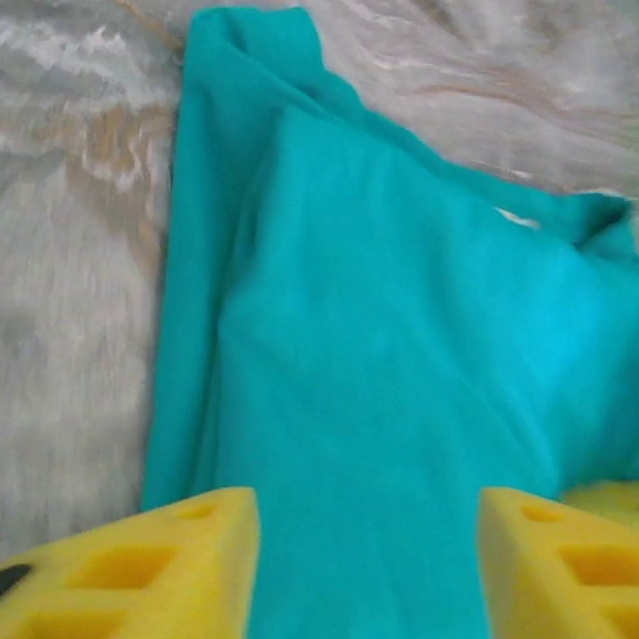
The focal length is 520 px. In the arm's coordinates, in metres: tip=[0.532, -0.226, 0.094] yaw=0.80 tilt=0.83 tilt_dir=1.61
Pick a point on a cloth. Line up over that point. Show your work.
Cloth: pixel (401, 332)
Going straight down, the gripper lands at: (248, 476)
Offset right in the picture ≈ 0.050 m
Offset up in the picture ≈ 0.040 m
Picture right, in the arm's axes = (cos(yaw), sin(yaw)) = (cos(0.80), sin(0.80)) = (0.697, 0.717)
Picture up, in the arm's axes = (-sin(yaw), cos(yaw)) = (-0.717, 0.697)
Move = offset right × picture right + offset up × picture up = 0.050 × (0.697, 0.717) + 0.040 × (-0.717, 0.697) = (0.006, 0.064) m
Goal = tip + move = (0.532, -0.226) + (0.006, 0.064) = (0.538, -0.162) m
Length of the move = √(0.006² + 0.064²) = 0.064 m
Lined up before the move (within 0.02 m)? 0.064 ≥ 0.02, so no
